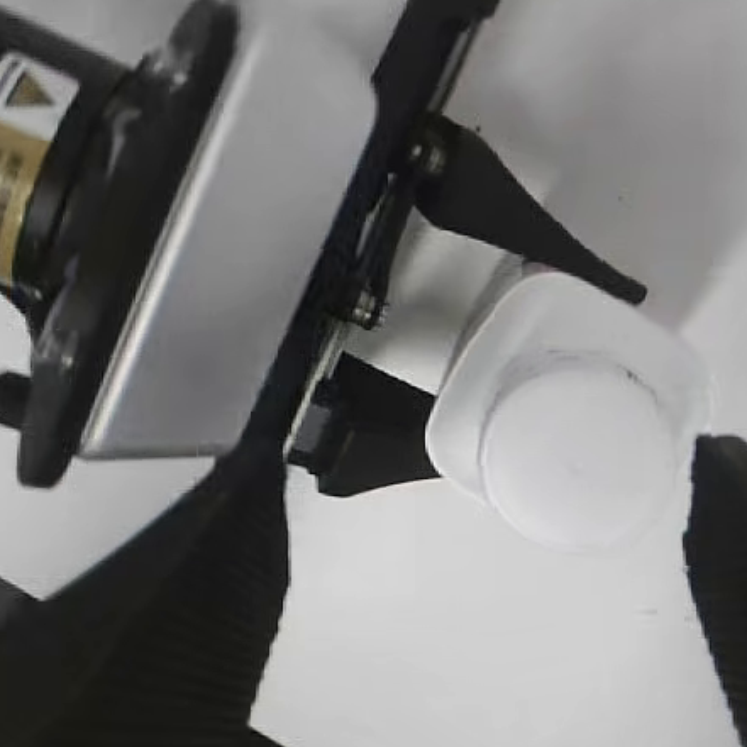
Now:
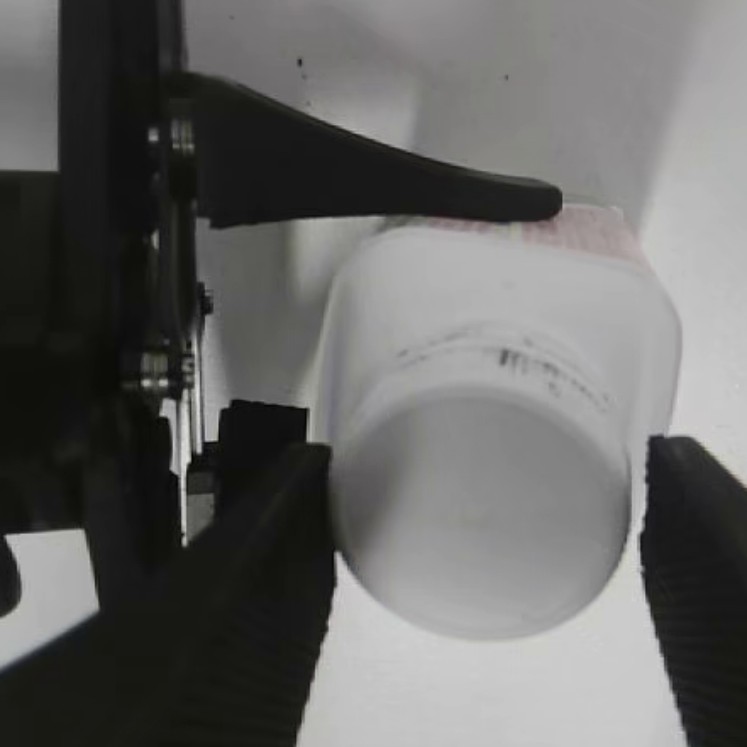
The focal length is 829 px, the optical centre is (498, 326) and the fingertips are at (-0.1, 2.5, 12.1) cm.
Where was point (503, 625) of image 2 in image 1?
[575, 541]
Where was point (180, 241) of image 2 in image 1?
[390, 227]
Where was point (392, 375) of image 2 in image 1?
[547, 362]
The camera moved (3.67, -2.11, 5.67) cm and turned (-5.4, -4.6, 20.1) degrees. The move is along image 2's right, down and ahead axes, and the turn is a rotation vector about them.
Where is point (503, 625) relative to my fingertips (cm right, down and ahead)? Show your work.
In image 1: (575, 541)
Lens distortion: small
With the camera's turn undone = (575, 541) rotated by (5.4, 4.6, -20.1) degrees = (695, 413)
Parallax in y = 413 − 625 = -212 px
Pixels from centre = 413 − 326 = 87 px
Depth = (focal length × move down − pixels from centre × move ahead) / parallax = (829 × (-2.11) − 87 × 5.67) / (-212) = (-1749.19 − 493.29) / (-212) = -2242.48 / (-212) = 10.6 cm
Right of the camera = (x − centre x) × depth / focal length = (503 − 498) × 10.6 / 829 = 0.1 cm
Down from the camera = (y − centre y) × depth / focal length = (625 − 326) × 10.6 / 829 = 3.8 cm
From the fingertips = (right, down, depth) − fingertips = (0.1, 3.8, 10.6) − (-0.1, 2.5, 12.1) = (0.2, 1.3, -1.5) cm
Would the fingertips close on that exact spot? yes
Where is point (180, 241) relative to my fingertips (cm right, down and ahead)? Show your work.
In image 1: (390, 227)
Lens distortion: small
With the camera's turn undone = (390, 227) rotated by (5.4, 4.6, -20.1) degrees = (414, 182)
Parallax in x = 414 − 180 = 234 px
Pixels from centre = 414 − 498 = -84 px
Depth = (focal length × move right − pixels from centre × move ahead) / parallax = (829 × 3.67 − (-84) × 5.67) / 234 = (3042.43 − (-476.28)) / 234 = 3518.71 / 234 = 15.0 cm
Right of the camera = (x − centre x) × depth / focal length = (180 − 498) × 15.0 / 829 = -5.8 cm
Down from the camera = (y − centre y) × depth / focal length = (241 − 326) × 15.0 / 829 = -1.5 cm
From the fingertips = (right, down, depth) − fingertips = (-5.8, -1.5, 15.0) − (-0.1, 2.5, 12.1) = (-5.7, -4.0, 2.9) cm
Would the fingertips close on that exact spot? no
